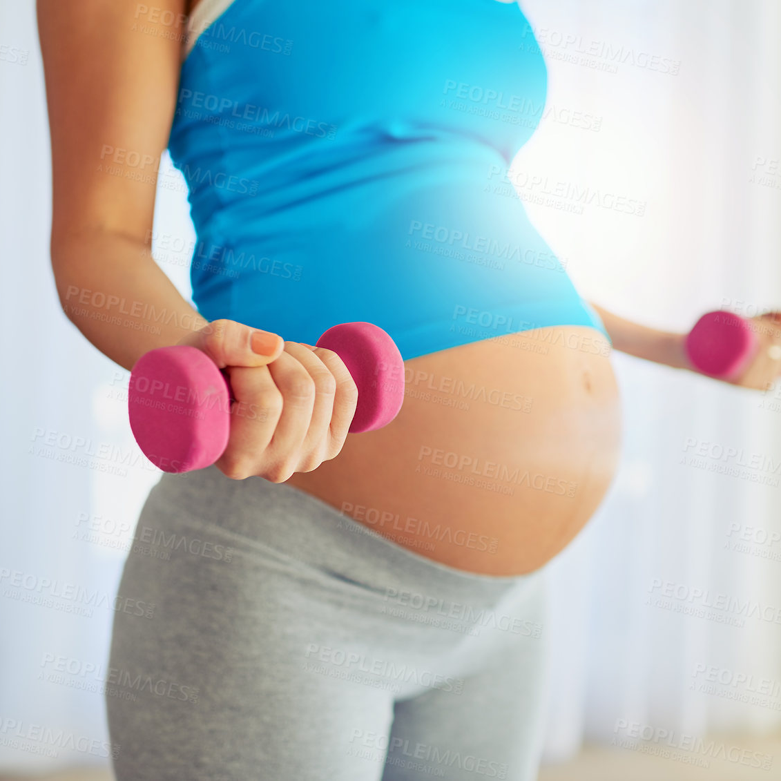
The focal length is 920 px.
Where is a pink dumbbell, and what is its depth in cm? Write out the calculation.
Pixel: (204, 396)
Edge pixels: (128, 418), (401, 367)
Size in the image = √((401 - 128)² + (418 - 367)²) = 278 px
Real size ≈ 16.5 cm
Distance = focal length · real size / size in the image = 920 · 16.5 / 278 = 54.6 cm
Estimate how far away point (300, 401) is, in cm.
56.5
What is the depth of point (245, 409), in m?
0.557
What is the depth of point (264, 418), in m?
0.555
